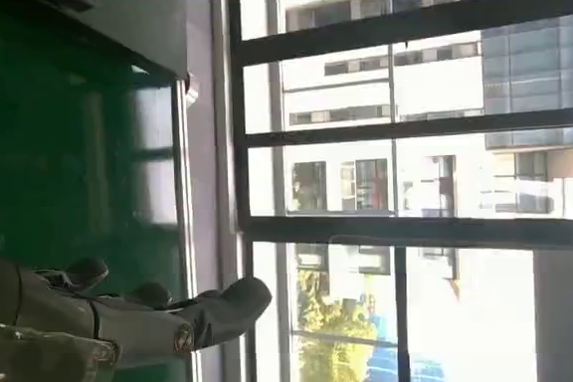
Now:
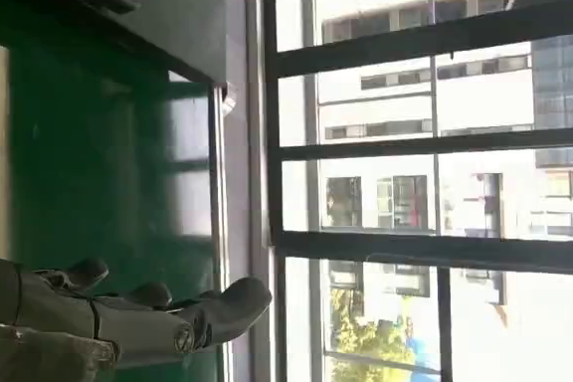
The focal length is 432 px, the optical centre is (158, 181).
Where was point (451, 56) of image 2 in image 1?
[405, 44]
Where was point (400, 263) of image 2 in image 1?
[362, 243]
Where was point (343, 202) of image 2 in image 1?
[309, 186]
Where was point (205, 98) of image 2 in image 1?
[168, 91]
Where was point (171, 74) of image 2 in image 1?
[134, 68]
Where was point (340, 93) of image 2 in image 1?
[304, 79]
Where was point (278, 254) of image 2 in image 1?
[245, 239]
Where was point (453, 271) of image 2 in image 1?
[409, 249]
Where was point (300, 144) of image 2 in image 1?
[266, 131]
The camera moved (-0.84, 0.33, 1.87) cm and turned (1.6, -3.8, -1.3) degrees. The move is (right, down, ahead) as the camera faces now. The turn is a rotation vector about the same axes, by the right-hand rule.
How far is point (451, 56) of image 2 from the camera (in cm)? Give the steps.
Match in image 1: (405, 44)
Lens distortion: small
With the camera's turn undone = (405, 44) rotated by (-1.6, 3.8, 1.3) degrees = (445, 58)
Disparity in x = 445 − 451 = -6 px, too small to triangulate
Depth by eye ≈ 225.7 cm
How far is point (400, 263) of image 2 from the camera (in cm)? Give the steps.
Match in image 1: (362, 243)
Lens distortion: small
With the camera's turn undone = (362, 243) rotated by (-1.6, 3.8, 1.3) degrees = (398, 263)
Disparity in x = 398 − 400 = -2 px, too small to triangulate
Depth by eye ≈ 233.3 cm
